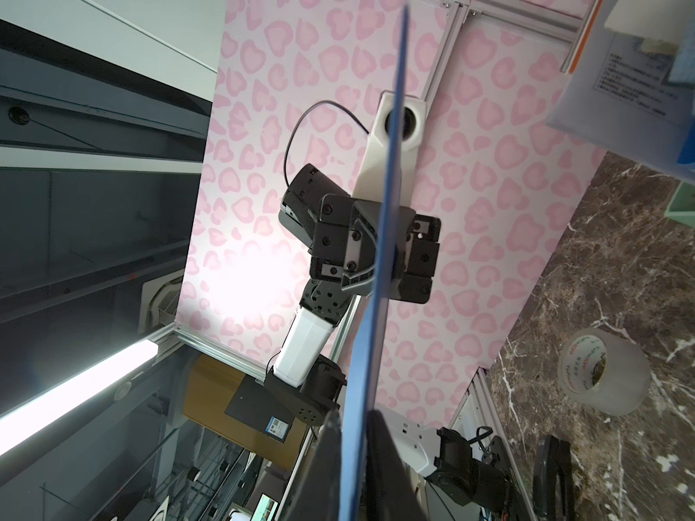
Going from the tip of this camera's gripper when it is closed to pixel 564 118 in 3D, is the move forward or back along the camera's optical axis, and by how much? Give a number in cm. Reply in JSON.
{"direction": "forward", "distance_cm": 14.3}

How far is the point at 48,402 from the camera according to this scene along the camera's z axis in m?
0.616

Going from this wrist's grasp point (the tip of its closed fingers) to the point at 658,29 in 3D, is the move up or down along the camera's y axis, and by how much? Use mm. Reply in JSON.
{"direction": "up", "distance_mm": 179}

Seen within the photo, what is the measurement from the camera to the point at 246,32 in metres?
0.738

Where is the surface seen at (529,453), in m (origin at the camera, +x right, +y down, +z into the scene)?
(0.315, 0.310, 0.498)

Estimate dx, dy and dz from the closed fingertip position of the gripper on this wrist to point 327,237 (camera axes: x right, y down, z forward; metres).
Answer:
(-0.018, -0.068, 0.140)

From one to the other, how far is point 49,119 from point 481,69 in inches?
108.23

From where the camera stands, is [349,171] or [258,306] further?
[258,306]

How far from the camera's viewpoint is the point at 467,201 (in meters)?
0.722

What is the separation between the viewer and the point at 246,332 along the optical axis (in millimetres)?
950

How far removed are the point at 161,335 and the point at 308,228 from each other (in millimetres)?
830

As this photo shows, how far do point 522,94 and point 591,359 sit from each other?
528 mm

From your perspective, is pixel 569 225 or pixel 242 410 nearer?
pixel 569 225

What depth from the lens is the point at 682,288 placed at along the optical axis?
1.145 feet

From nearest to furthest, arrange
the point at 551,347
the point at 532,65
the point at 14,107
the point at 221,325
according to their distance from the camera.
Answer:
1. the point at 551,347
2. the point at 532,65
3. the point at 221,325
4. the point at 14,107

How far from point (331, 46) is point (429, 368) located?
833mm

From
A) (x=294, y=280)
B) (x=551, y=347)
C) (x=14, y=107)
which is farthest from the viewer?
(x=14, y=107)

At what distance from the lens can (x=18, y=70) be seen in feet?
5.421

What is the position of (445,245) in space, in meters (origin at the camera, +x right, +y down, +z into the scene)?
(0.255, -0.036, 0.756)

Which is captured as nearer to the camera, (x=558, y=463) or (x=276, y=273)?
(x=558, y=463)

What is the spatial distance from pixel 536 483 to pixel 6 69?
274.7 centimetres

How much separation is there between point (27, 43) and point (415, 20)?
230.4cm

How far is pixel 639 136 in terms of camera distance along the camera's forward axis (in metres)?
0.234

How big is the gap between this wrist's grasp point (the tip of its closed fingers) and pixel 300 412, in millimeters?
432

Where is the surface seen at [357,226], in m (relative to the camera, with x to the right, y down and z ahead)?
(0.007, -0.023, 0.210)

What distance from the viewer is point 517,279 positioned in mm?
734

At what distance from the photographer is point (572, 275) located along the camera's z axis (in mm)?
561
